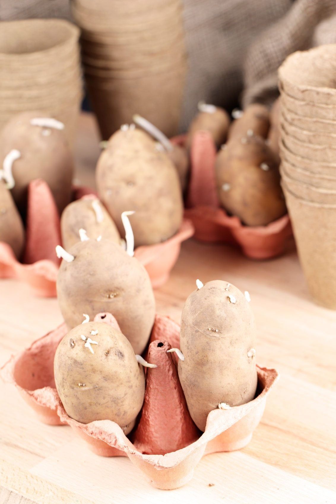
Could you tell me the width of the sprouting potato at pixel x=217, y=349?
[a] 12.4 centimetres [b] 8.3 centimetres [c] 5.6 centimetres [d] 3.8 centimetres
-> d
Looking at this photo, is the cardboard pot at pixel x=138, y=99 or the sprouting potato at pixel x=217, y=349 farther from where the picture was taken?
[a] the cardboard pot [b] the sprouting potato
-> a
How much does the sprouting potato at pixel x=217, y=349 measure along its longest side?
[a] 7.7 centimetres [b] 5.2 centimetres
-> a
